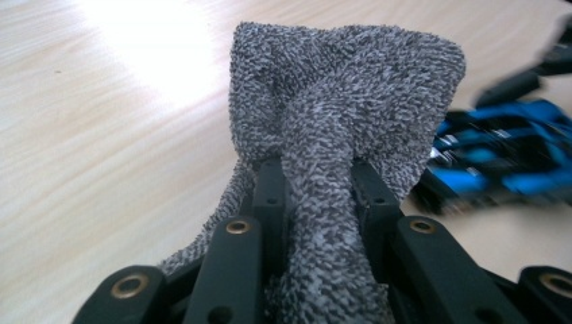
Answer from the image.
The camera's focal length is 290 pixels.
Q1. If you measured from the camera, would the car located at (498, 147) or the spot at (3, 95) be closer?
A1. car located at (498, 147)

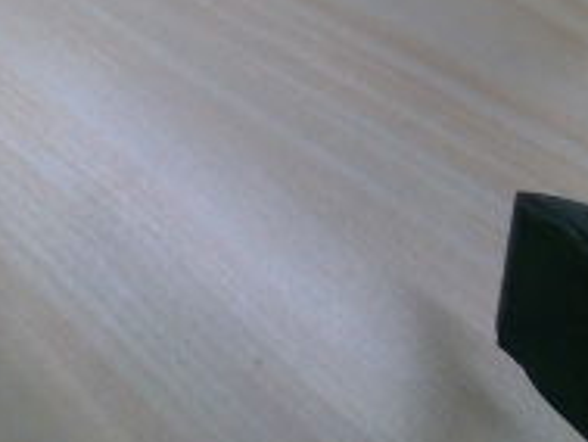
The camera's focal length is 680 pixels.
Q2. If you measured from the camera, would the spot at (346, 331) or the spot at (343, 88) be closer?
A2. spot at (346, 331)

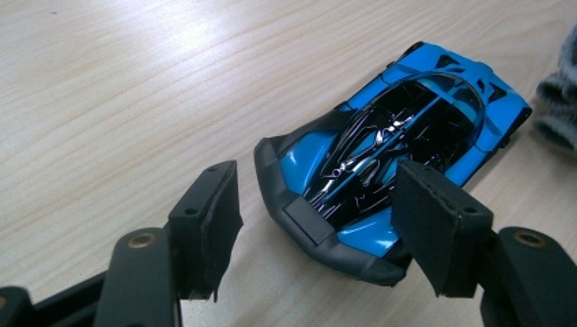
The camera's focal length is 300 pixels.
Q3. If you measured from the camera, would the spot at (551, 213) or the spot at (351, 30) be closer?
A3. spot at (551, 213)

